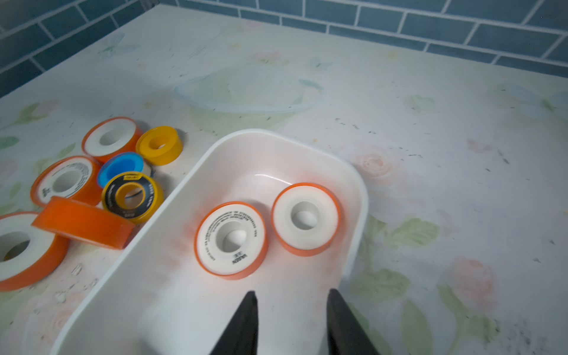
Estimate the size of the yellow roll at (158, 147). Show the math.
Physical size ≈ 5.9 cm
Edges: (151, 129), (166, 164)
Size in the image = √((166 − 151)² + (164 − 129)²) = 38 px
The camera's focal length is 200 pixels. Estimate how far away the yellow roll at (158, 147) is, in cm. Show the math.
Distance from the camera = focal length × physical size ÷ size in the image = 200 × 5.9 ÷ 38 = 31.1 cm
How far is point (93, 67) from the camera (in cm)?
43.4
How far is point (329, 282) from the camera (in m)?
0.199
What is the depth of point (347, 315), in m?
0.075
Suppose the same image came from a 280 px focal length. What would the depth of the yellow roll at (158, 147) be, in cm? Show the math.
Distance from the camera = focal length × physical size ÷ size in the image = 280 × 5.9 ÷ 38 = 43.5 cm
